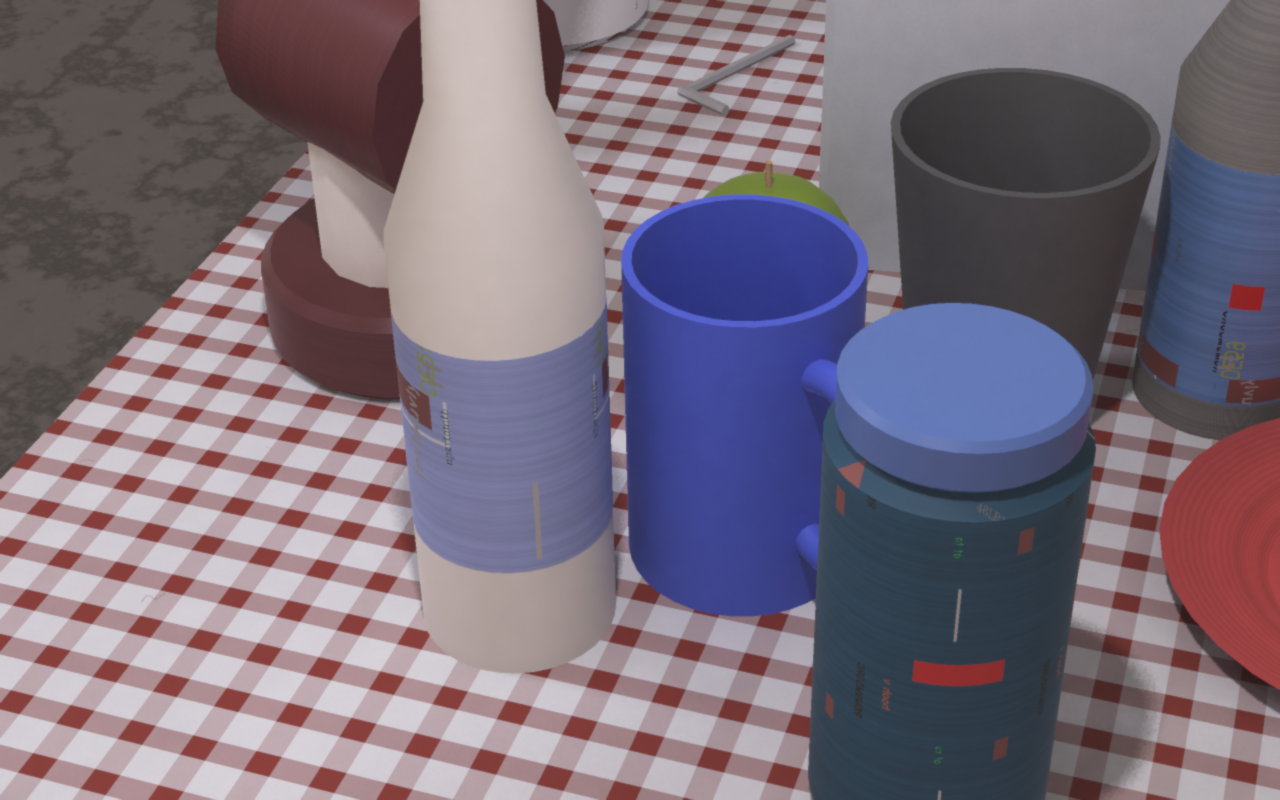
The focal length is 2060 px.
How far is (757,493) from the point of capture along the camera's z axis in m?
0.61

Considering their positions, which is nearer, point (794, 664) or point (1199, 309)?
point (794, 664)

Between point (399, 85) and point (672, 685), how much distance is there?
0.21 meters

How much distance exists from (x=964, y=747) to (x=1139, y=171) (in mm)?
205

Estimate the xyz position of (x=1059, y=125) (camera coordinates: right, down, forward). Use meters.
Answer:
(0.140, -0.092, 0.689)

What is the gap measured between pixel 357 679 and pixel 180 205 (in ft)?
6.87

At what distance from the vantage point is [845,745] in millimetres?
536

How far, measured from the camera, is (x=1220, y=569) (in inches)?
24.92

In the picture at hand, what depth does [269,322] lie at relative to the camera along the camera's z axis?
75.2cm

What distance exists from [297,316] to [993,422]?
1.053ft

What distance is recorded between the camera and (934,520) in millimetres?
477

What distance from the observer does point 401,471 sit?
2.287ft

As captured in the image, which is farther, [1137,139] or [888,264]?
[888,264]

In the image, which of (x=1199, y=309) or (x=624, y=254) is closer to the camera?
(x=624, y=254)

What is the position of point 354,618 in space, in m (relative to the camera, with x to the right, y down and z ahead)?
(-0.089, 0.068, 0.638)

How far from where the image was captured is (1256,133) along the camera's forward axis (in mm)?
635

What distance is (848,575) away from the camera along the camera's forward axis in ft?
1.66
